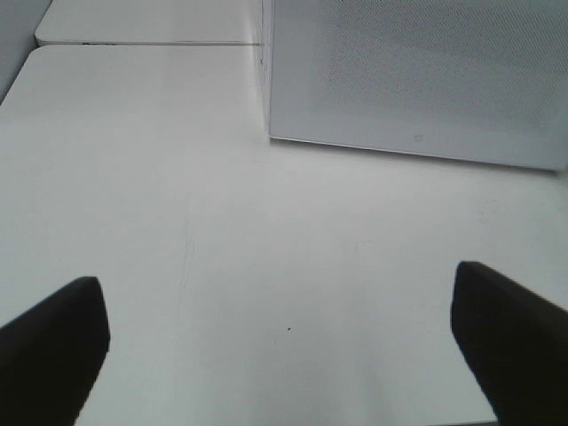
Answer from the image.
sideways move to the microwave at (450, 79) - 7.3 in right
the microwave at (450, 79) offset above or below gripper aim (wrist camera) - 0.8 in up
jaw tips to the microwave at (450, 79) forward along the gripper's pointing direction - 15.0 in
